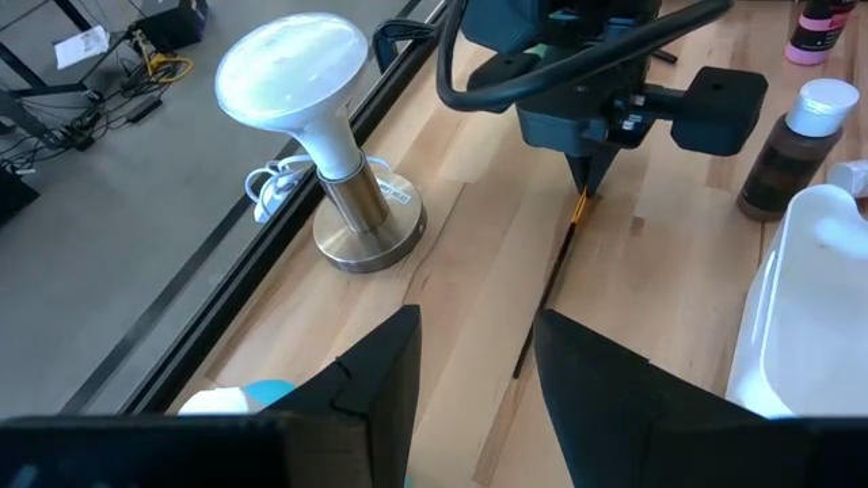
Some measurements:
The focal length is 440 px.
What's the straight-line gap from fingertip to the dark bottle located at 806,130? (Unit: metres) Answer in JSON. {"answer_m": 0.268}
